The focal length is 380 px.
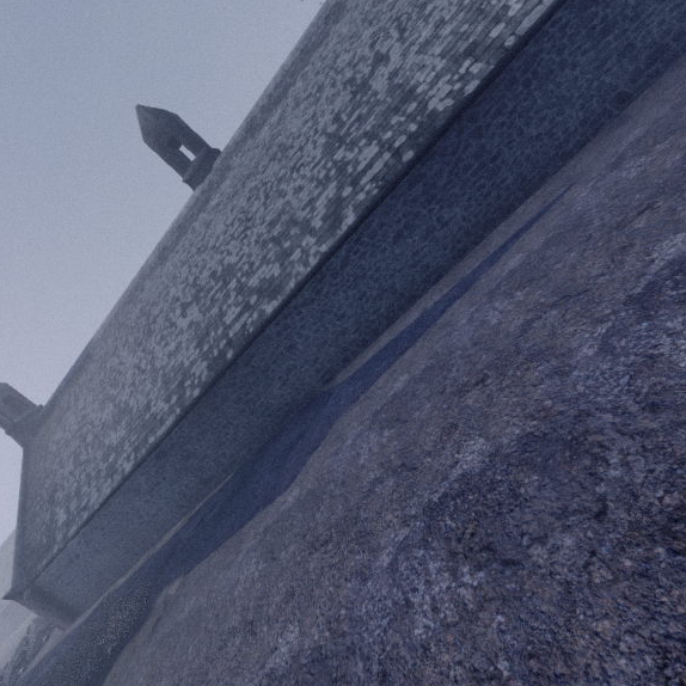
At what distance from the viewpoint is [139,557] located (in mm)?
16610

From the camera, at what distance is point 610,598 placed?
2614mm

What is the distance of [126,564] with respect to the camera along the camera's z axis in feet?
55.4

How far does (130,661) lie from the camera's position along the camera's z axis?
858cm

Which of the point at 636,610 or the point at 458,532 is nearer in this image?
the point at 636,610

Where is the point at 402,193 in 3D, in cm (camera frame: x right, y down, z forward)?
(157, -402, 1025)

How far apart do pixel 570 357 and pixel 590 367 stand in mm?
358

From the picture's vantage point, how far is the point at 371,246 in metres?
10.8

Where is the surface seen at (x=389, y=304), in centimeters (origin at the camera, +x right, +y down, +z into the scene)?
(135, -116, 1140)

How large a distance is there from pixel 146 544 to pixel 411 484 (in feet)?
52.5

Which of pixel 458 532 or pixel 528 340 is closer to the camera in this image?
pixel 458 532

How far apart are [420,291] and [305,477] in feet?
20.0

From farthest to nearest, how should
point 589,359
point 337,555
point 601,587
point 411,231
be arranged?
point 411,231, point 337,555, point 589,359, point 601,587

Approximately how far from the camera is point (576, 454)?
358 centimetres

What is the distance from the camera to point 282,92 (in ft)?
48.8

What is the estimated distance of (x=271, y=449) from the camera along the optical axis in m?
12.2

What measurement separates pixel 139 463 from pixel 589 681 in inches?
606

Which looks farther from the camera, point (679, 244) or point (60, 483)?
point (60, 483)

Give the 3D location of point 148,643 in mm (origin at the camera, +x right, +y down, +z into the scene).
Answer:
(-4367, 6739, 8515)

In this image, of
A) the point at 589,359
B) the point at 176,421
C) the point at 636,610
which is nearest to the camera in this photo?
the point at 636,610

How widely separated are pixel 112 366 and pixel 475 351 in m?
17.4

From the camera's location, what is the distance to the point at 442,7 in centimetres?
1035

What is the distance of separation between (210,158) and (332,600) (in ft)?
56.3
